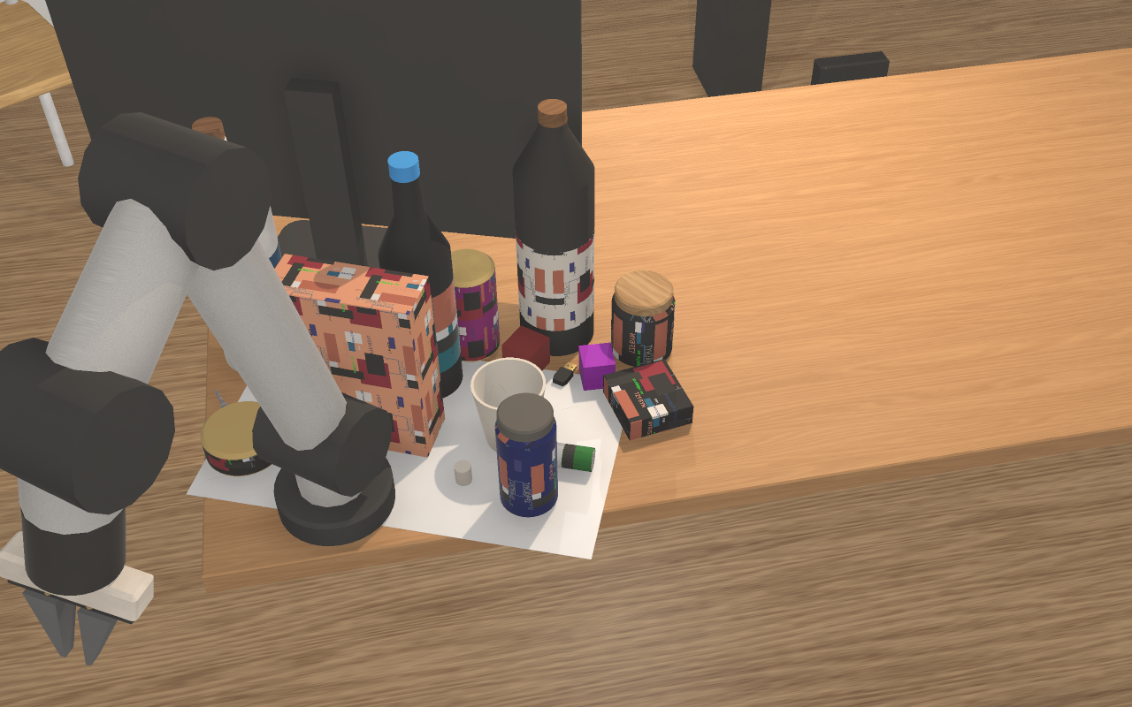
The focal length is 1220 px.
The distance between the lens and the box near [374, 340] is 1.21 metres.
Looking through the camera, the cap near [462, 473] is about 1.27 metres away.
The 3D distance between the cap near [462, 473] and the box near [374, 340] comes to 0.17 metres.
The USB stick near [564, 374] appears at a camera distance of 1.39 metres.
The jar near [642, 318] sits 1.36 metres from the camera.
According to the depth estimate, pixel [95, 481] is 0.80 metres from the camera.
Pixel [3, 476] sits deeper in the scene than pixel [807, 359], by 0.99 metres.
